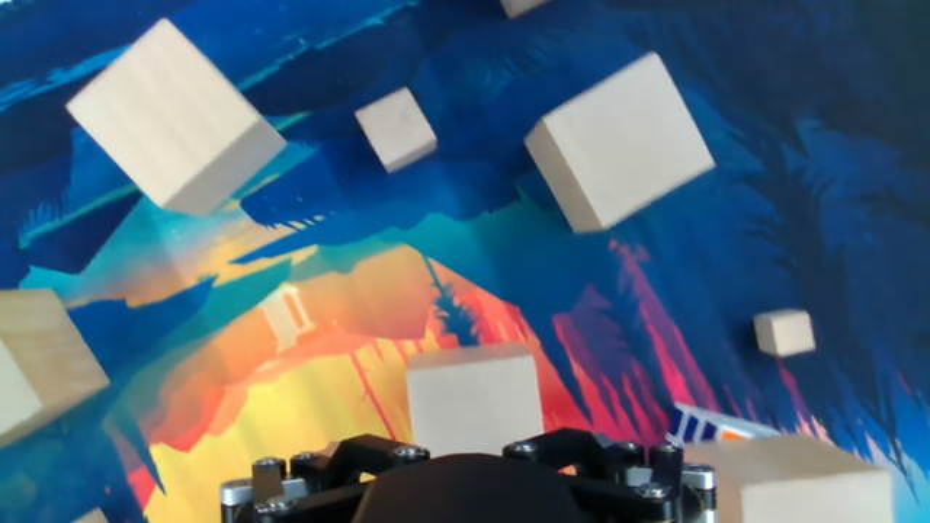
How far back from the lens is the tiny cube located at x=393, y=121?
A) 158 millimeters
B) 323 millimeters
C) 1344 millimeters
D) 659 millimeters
B)
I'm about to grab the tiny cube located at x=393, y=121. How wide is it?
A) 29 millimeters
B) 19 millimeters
A)
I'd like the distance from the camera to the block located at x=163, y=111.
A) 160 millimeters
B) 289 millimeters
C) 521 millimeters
B)
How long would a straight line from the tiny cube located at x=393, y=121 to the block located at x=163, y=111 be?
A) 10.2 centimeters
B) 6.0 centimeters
A)
